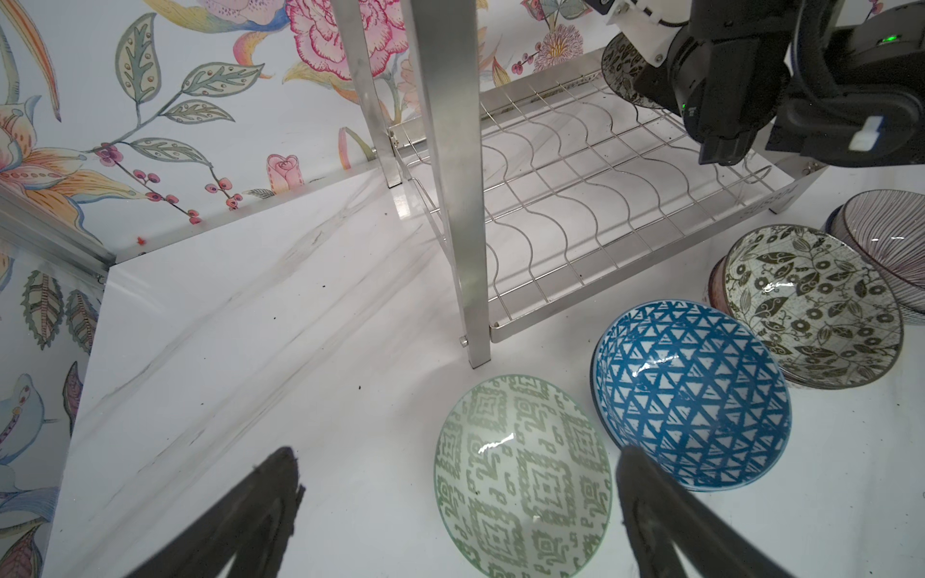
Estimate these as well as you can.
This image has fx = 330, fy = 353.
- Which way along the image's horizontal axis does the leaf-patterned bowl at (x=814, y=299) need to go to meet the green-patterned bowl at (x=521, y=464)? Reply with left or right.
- left
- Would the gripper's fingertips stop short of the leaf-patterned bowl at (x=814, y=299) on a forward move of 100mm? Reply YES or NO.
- YES
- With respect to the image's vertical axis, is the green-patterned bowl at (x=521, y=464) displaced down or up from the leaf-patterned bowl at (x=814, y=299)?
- down
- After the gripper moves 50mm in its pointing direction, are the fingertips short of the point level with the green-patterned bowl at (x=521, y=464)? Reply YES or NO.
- YES
